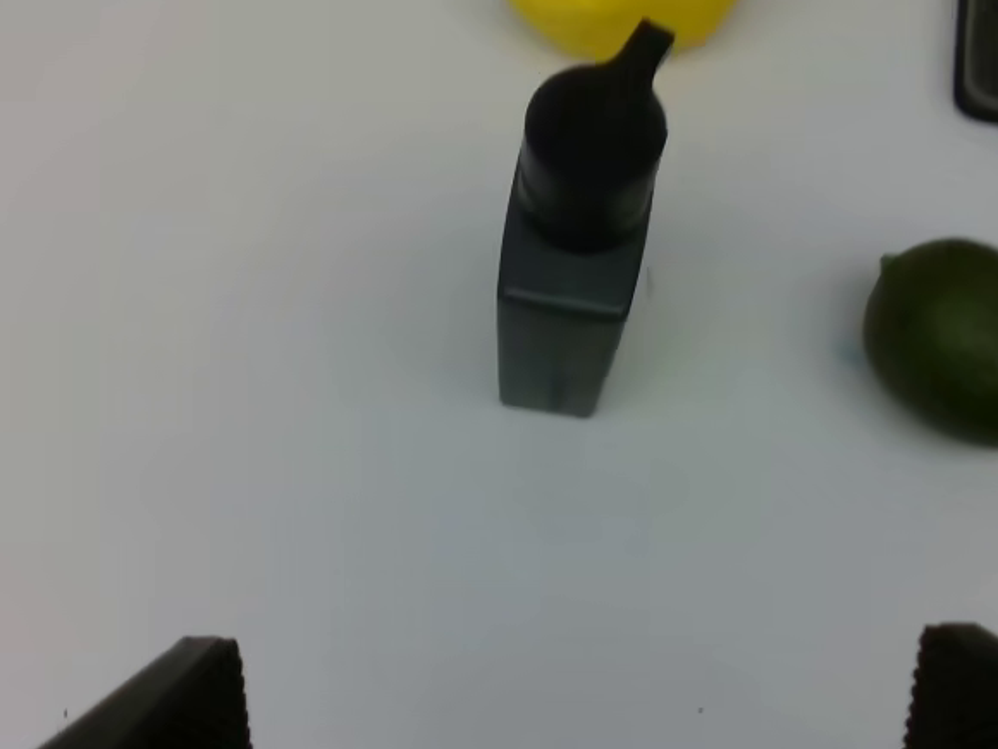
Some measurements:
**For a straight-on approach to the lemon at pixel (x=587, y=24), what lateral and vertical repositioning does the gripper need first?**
Right by 1.2 cm, then up by 5.6 cm

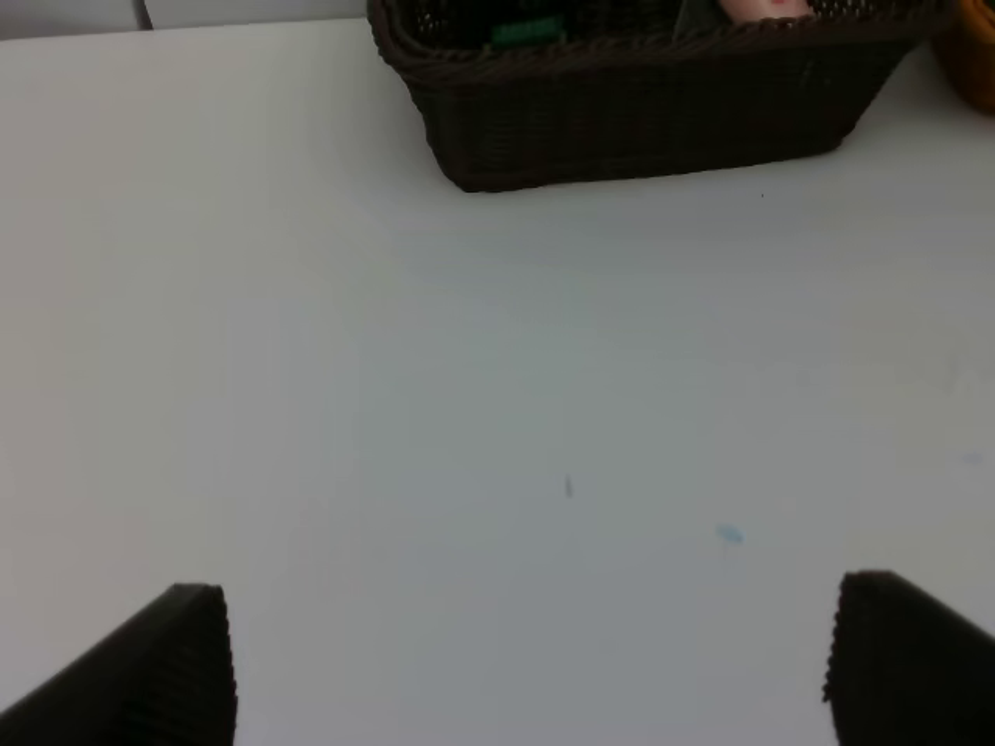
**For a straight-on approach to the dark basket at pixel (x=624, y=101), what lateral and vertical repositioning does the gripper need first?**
Right by 6.0 cm, then up by 1.6 cm

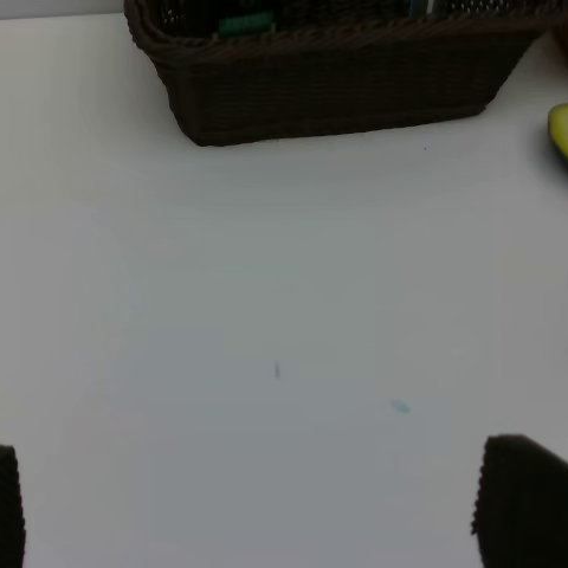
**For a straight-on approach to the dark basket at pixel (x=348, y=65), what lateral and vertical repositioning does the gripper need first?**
Right by 7.8 cm, then up by 2.4 cm

